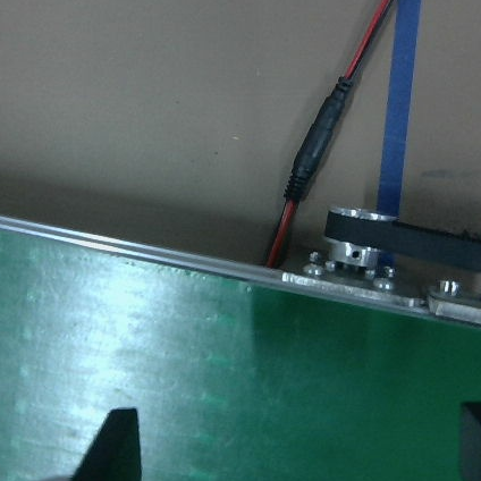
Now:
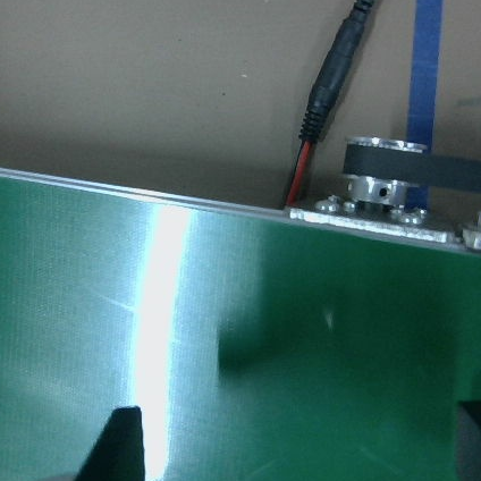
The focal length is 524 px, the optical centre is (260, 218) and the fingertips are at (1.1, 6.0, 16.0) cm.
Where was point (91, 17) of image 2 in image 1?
[93, 74]
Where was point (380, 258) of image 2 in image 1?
[357, 318]
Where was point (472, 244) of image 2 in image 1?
[435, 310]
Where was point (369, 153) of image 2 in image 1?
[348, 222]
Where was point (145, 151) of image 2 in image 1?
[141, 200]
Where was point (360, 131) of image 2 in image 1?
[338, 195]
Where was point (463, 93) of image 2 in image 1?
[426, 166]
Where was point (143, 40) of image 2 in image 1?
[143, 99]
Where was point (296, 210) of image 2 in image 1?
[288, 274]
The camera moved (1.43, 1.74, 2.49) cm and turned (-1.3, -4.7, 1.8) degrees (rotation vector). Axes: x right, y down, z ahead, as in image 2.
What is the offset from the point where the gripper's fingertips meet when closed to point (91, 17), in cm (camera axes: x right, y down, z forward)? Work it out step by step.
Match in image 1: (93, 74)
Lens distortion: small
With the camera's turn undone = (93, 74) rotated by (1.3, 4.7, -1.8) degrees = (134, 69)
Parallax in y = 69 - 17 = 52 px
Pixels from centre = 69 - 218 = -149 px
Depth = (focal length · move down - pixels from centre · move ahead) / parallax = (524 · 1.74 - (-149) · 2.49) / 52 = (911.76 - (-371.01)) / 52 = 1282.77 / 52 = 24.7 cm
Right of the camera = (x - centre x) · depth / focal length = (91 - 260) · 24.7 / 524 = -8.0 cm
Down from the camera = (y - centre y) · depth / focal length = (17 - 218) · 24.7 / 524 = -9.5 cm
Offset = (right, down, depth) - fingertips = (-8.0, -9.5, 24.7) - (1.1, 6.0, 16.0) = (-9.1, -15.5, 8.7) cm
Would the fingertips close on that exact spot? no
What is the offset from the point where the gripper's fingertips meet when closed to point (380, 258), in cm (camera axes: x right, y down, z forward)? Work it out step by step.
Match in image 1: (357, 318)
Lens distortion: small
With the camera's turn undone = (357, 318) rotated by (1.3, 4.7, -1.8) degrees = (405, 304)
Parallax in y = 304 - 258 = 46 px
Pixels from centre = 304 - 218 = 86 px
Depth = (focal length · move down - pixels from centre · move ahead) / parallax = (524 · 1.74 - 86 · 2.49) / 46 = (911.76 - 214.14) / 46 = 697.62 / 46 = 15.2 cm
Right of the camera = (x - centre x) · depth / focal length = (380 - 260) · 15.2 / 524 = 3.5 cm
Down from the camera = (y - centre y) · depth / focal length = (258 - 218) · 15.2 / 524 = 1.2 cm
Offset = (right, down, depth) - fingertips = (3.5, 1.2, 15.2) - (1.1, 6.0, 16.0) = (2.4, -4.8, -0.8) cm
Would the fingertips close on that exact spot? no
